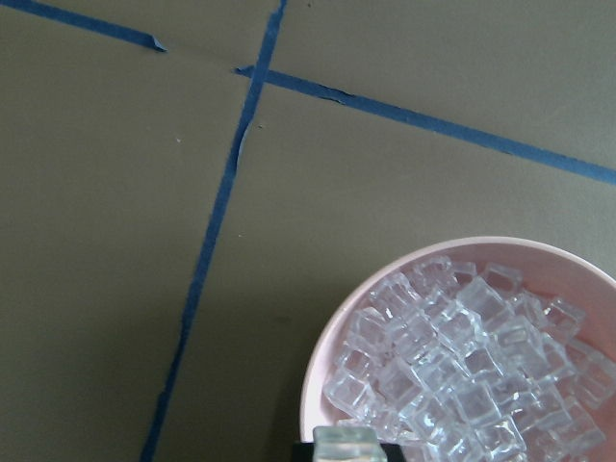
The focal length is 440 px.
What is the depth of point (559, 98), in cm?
32.5
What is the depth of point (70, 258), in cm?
34.9
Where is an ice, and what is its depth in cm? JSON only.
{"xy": [337, 443], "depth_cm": 13.6}
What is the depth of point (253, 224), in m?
0.340
